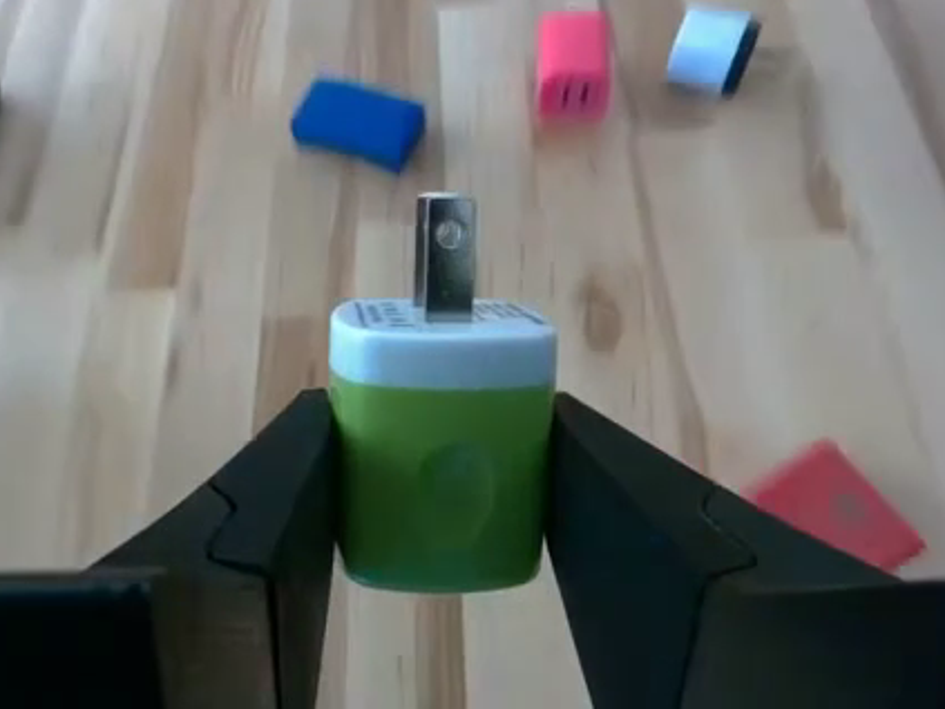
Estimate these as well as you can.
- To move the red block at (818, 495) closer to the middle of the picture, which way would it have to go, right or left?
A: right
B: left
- B
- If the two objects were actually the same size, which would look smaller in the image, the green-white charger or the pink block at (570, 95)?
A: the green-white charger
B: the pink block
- B
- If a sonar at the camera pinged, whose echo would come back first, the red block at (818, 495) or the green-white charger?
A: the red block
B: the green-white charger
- B
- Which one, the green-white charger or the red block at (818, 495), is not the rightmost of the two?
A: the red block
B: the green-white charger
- B
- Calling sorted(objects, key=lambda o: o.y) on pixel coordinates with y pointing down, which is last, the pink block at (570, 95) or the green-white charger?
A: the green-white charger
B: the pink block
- A
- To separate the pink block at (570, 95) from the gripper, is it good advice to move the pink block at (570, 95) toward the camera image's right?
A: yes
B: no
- A
